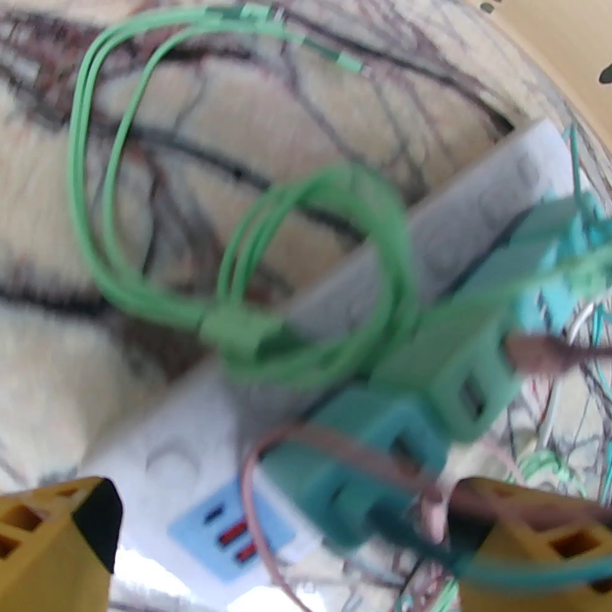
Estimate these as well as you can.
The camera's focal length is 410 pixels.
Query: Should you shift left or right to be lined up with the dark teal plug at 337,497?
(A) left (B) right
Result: B
